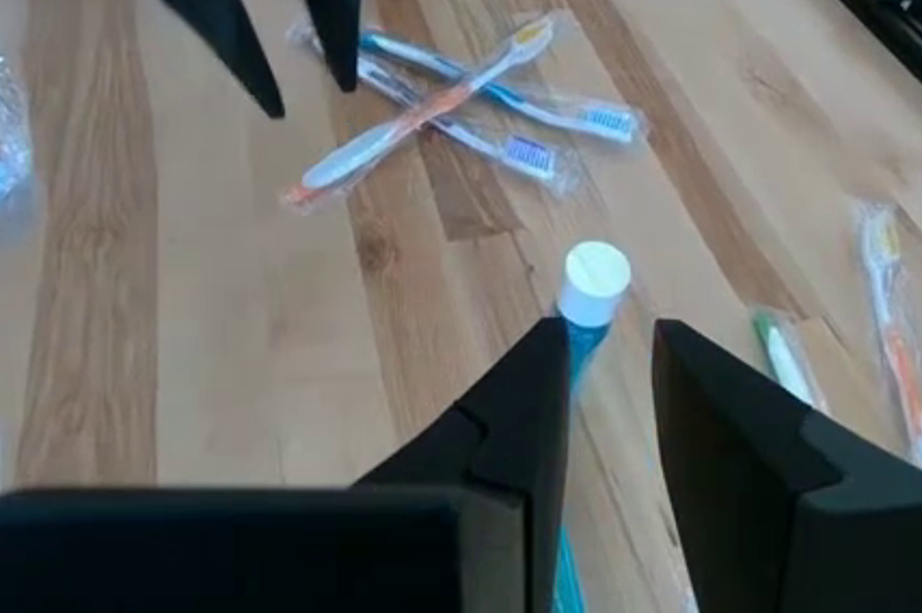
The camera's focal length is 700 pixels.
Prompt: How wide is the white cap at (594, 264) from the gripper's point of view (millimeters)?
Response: 20mm

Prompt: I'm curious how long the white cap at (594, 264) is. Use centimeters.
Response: 2.9cm

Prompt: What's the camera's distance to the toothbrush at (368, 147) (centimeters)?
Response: 37.2cm

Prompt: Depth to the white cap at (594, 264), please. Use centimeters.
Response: 23.4cm

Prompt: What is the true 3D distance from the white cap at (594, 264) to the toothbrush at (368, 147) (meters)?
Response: 0.185m

